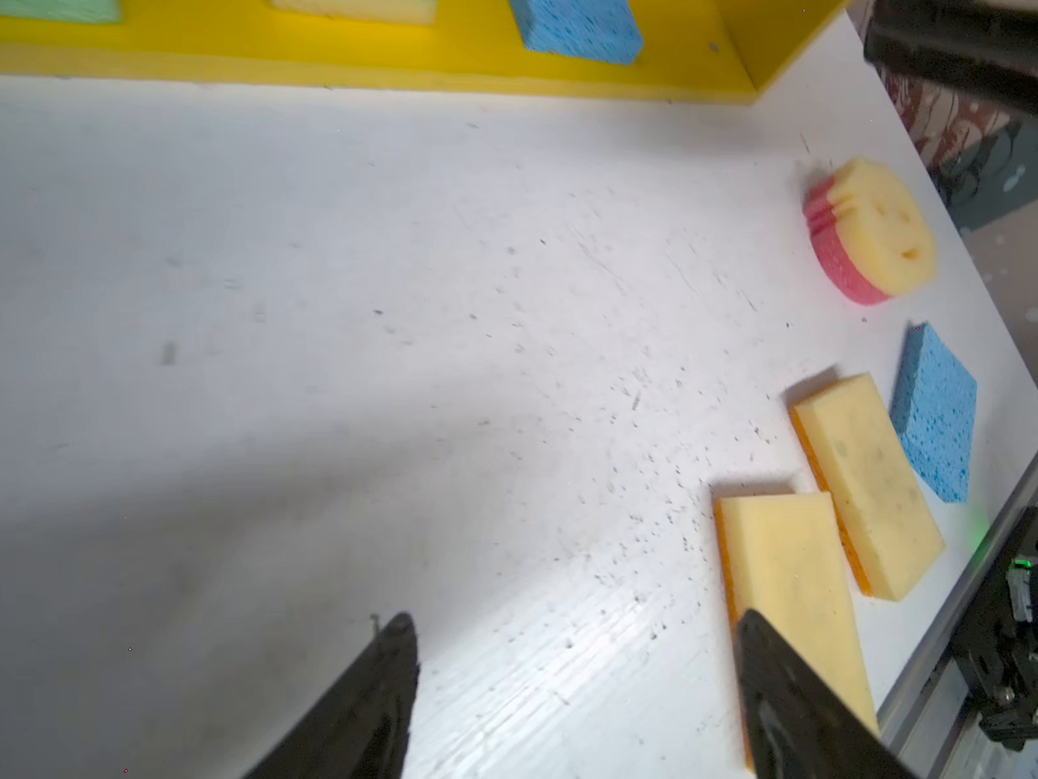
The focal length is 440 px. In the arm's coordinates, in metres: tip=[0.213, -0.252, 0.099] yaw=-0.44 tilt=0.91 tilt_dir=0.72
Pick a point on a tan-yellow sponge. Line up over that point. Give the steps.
Tan-yellow sponge: pixel (890, 533)
Going straight down, the gripper lands at: (469, 593)
Offset right in the image ≈ 0.245 m
Offset up in the image ≈ 0.021 m
Image right, in the arm's axes = (cos(yaw), sin(yaw)) = (cos(-0.44), sin(-0.44)) = (0.905, -0.426)
Image up, in the arm's axes = (-sin(yaw), cos(yaw)) = (0.426, 0.905)
Move = offset right × image right + offset up × image up = 0.245 × (0.905, -0.426) + 0.021 × (0.426, 0.905) = (0.231, -0.085) m
Target = tip + move = (0.213, -0.252) + (0.231, -0.085) = (0.444, -0.337) m
Length of the move = √(0.231² + (-0.085)²) = 0.246 m
Lined up already (within 0.02 m)? 0.246 ≥ 0.02, so no
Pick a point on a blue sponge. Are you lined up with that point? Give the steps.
Blue sponge: pixel (933, 398)
Going straight down, the gripper lands at: (469, 593)
Offset right in the image ≈ 0.351 m
Offset up in the image ≈ 0.116 m
Image right, in the arm's axes = (cos(yaw), sin(yaw)) = (cos(-0.44), sin(-0.44)) = (0.905, -0.426)
Image up, in the arm's axes = (-sin(yaw), cos(yaw)) = (0.426, 0.905)
Move = offset right × image right + offset up × image up = 0.351 × (0.905, -0.426) + 0.116 × (0.426, 0.905) = (0.367, -0.045) m
Target = tip + move = (0.213, -0.252) + (0.367, -0.045) = (0.580, -0.297) m
Length of the move = √(0.367² + (-0.045)²) = 0.370 m
Lined up (within 0.02 m)? 0.370 ≥ 0.02, so no
